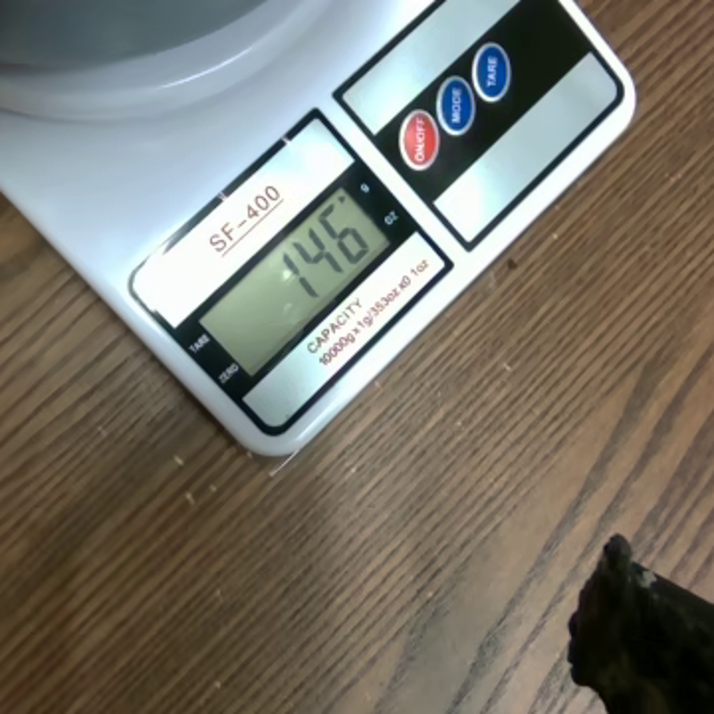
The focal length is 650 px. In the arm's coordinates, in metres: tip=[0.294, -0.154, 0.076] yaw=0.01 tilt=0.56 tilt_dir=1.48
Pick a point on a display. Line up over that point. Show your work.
Display: pixel (330, 248)
Where the gripper would land: (264, 509)
Gap right in the image ~ 0.016 m
Gap up in the image ~ 0.070 m
Image right, in the arm's axes = (cos(yaw), sin(yaw)) = (cos(0.01), sin(0.01)) = (1.000, 0.010)
Image up, in the arm's axes = (-sin(yaw), cos(yaw)) = (-0.010, 1.000)
Move = gap right * image right + gap up * image up = 0.016 * (1.000, 0.010) + 0.070 * (-0.010, 1.000) = (0.015, 0.070) m
New position = tip + move = (0.294, -0.154) + (0.015, 0.070) = (0.309, -0.084) m
Length of the move = sqrt(0.015**2 + 0.070**2) = 0.072 m
Lined up to begin with (within 0.02 m)? 0.072 >= 0.02, so no
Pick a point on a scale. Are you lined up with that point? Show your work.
Scale: pixel (280, 177)
Where the gripper would land: (264, 509)
Gap right in the image ~ 0.003 m
Gap up in the image ~ 0.087 m
Image right, in the arm's axes = (cos(yaw), sin(yaw)) = (cos(0.01), sin(0.01)) = (1.000, 0.010)
Image up, in the arm's axes = (-sin(yaw), cos(yaw)) = (-0.010, 1.000)
Move = gap right * image right + gap up * image up = 0.003 * (1.000, 0.010) + 0.087 * (-0.010, 1.000) = (0.002, 0.087) m
New position = tip + move = (0.294, -0.154) + (0.002, 0.087) = (0.296, -0.067) m
Length of the move = sqrt(0.002**2 + 0.087**2) = 0.087 m
Lined up (within 0.02 m)? 0.087 >= 0.02, so no
